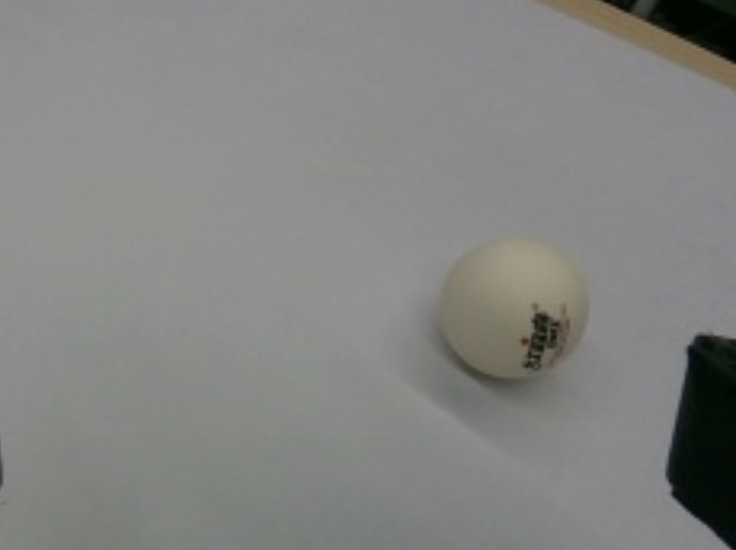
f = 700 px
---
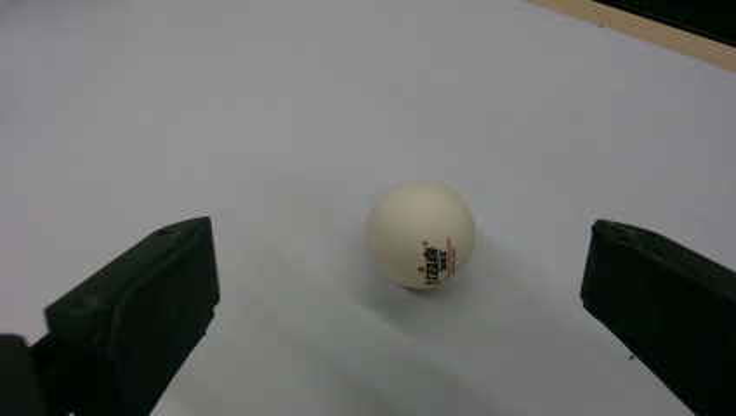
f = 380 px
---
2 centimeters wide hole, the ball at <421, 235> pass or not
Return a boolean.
false
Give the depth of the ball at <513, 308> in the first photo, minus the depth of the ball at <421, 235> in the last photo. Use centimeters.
5.6 centimeters
